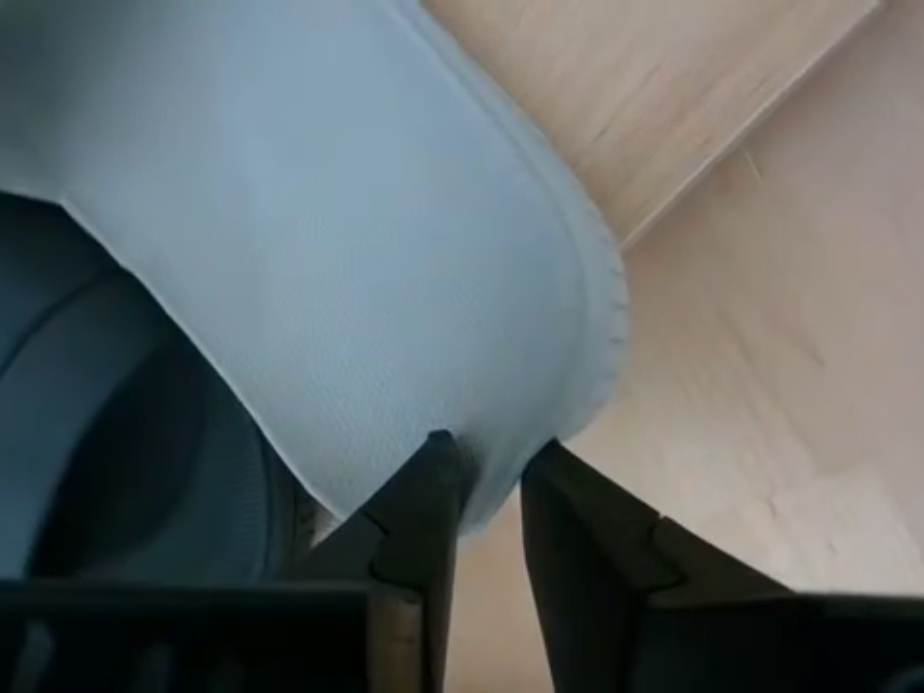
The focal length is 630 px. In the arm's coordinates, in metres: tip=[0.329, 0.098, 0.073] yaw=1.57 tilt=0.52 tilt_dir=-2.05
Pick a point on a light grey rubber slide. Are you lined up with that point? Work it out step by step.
Light grey rubber slide: pixel (280, 145)
Where the gripper would land: (506, 449)
Offset right in the image: about -0.067 m
Offset up in the image: about 0.065 m
Image right, in the arm's axes = (cos(yaw), sin(yaw)) = (cos(1.57), sin(1.57)) = (0.001, 1.000)
Image up, in the arm's axes = (-sin(yaw), cos(yaw)) = (-1.000, 0.001)
Move = offset right * image right + offset up * image up = -0.067 * (0.001, 1.000) + 0.065 * (-1.000, 0.001) = (-0.065, -0.067) m
Target = tip + move = (0.329, 0.098) + (-0.065, -0.067) = (0.264, 0.031) m
Distance to move = sqrt((-0.065)^2 + (-0.067)^2) = 0.093 m
Lined up (within 0.02 m)? 0.093 >= 0.02, so no
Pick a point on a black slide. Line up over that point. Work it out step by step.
Black slide: pixel (31, 422)
Where the gripper would land: (506, 449)
Offset right in the image: about -0.114 m
Offset up in the image: about -0.002 m
Image right, in the arm's axes = (cos(yaw), sin(yaw)) = (cos(1.57), sin(1.57)) = (0.001, 1.000)
Image up, in the arm's axes = (-sin(yaw), cos(yaw)) = (-1.000, 0.001)
Move = offset right * image right + offset up * image up = -0.114 * (0.001, 1.000) + (-0.002) * (-1.000, 0.001) = (0.002, -0.114) m
Target = tip + move = (0.329, 0.098) + (0.002, -0.114) = (0.331, -0.016) m
Distance to move = sqrt(0.002^2 + (-0.114)^2) = 0.114 m
Lined up to begin with (within 0.02 m)? 0.114 >= 0.02, so no
